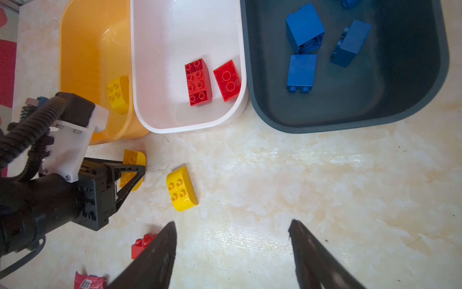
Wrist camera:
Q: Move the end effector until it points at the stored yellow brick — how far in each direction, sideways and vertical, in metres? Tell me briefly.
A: Approximately 0.205 m left and 0.023 m up.
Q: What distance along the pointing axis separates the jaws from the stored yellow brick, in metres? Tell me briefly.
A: It's 0.233 m.
